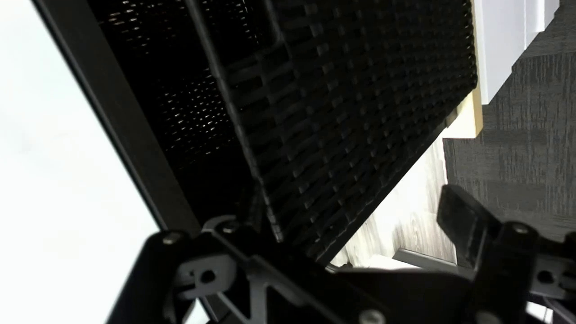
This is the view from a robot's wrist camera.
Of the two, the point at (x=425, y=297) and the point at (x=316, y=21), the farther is the point at (x=316, y=21).
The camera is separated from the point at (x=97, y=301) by 15.3 cm.
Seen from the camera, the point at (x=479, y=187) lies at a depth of 138.2 cm.
